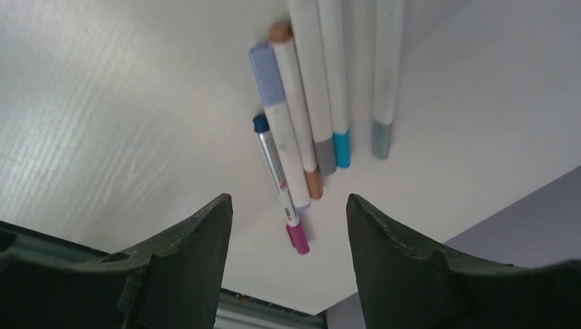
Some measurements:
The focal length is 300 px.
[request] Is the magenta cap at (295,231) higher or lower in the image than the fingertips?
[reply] Lower
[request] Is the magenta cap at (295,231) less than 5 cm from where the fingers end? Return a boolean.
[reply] False
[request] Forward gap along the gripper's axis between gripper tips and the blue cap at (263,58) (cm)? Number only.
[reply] 5.3
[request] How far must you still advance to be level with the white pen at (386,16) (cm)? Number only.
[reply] 6.4
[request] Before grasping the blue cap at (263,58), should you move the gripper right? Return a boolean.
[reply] False
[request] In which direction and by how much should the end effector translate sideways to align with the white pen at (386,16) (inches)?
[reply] 1.8 to the right
